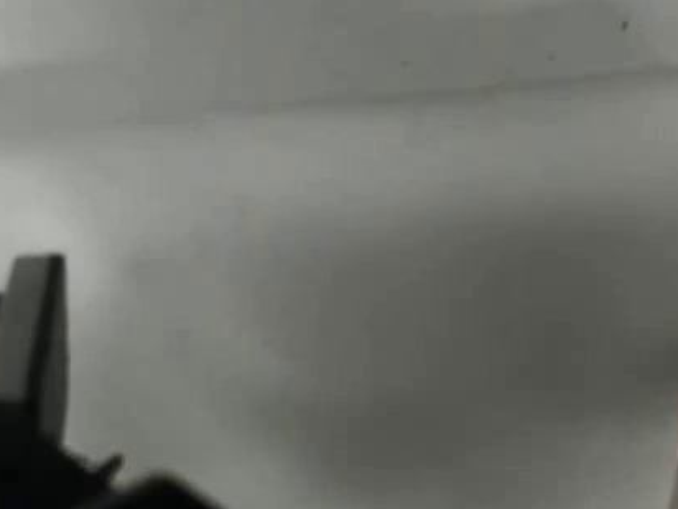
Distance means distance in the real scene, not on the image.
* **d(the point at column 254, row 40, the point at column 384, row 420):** 7 centimetres.
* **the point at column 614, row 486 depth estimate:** 21 centimetres.
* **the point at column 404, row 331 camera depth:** 20 centimetres.
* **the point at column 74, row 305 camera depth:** 19 centimetres.
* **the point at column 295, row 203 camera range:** 19 centimetres.
